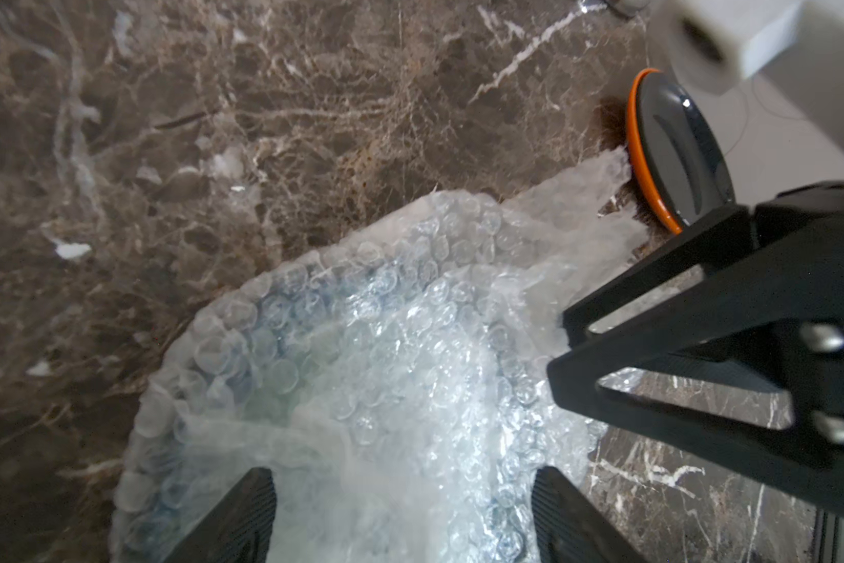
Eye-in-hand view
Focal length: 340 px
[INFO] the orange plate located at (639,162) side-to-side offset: Right 0.18 meters.
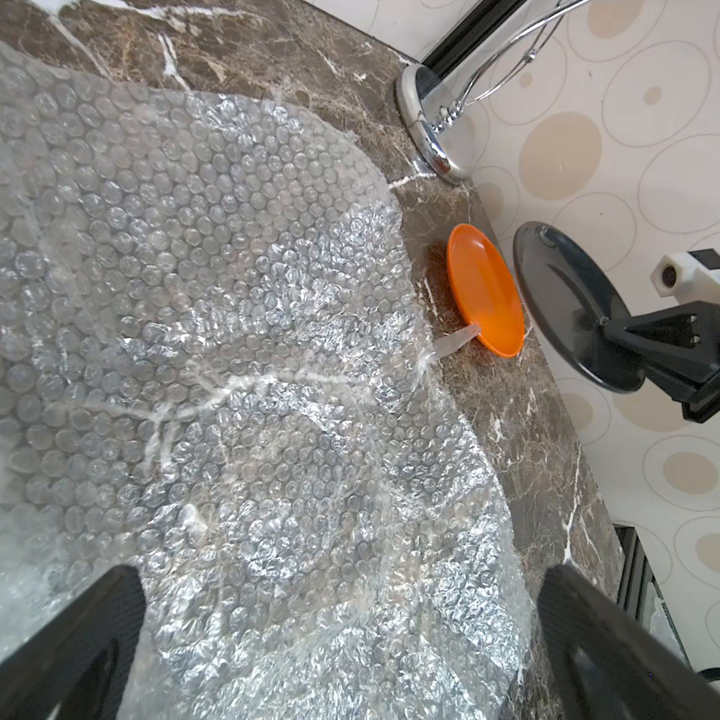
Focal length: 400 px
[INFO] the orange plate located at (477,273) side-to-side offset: Right 0.16 meters.
